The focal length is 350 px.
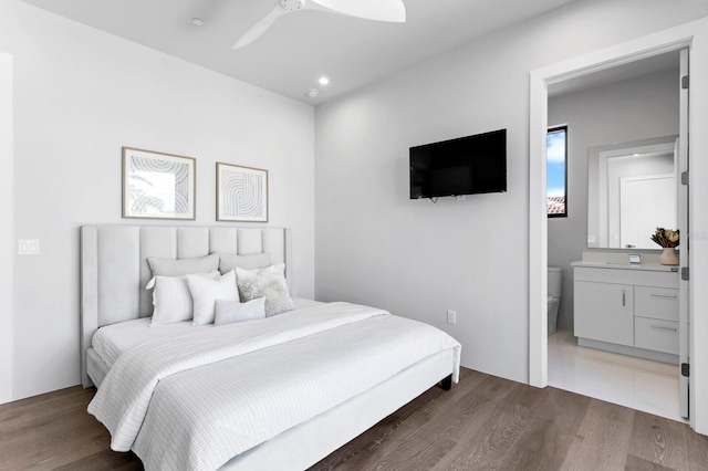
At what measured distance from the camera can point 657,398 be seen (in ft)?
8.23

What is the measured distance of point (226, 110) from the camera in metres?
3.64

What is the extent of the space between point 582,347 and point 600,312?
422 millimetres

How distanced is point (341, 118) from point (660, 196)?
137 inches

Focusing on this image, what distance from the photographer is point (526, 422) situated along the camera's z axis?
221 cm

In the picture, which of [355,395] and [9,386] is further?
[9,386]

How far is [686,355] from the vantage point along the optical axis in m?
2.20

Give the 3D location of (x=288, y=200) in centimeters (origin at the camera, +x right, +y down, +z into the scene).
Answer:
(-79, -42, 422)

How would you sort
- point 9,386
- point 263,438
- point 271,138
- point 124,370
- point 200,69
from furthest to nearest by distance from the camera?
point 271,138 > point 200,69 > point 9,386 > point 124,370 > point 263,438

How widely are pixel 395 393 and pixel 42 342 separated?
258 centimetres

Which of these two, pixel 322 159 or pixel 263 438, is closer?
pixel 263 438

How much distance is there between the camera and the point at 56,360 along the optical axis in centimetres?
266

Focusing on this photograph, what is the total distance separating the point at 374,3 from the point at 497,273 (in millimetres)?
2135

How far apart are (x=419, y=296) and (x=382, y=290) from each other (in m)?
0.47

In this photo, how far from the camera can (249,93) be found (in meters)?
3.82

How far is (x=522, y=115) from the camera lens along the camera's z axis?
2754mm

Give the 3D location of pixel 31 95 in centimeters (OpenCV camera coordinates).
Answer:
(-234, -101, 256)

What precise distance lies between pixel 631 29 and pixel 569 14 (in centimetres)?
42

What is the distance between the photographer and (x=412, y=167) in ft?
11.0

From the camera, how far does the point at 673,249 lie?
3340 mm

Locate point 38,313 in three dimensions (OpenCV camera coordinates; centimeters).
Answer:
(-230, 57, 257)

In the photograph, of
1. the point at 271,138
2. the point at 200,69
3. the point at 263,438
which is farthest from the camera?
the point at 271,138

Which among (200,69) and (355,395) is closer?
(355,395)
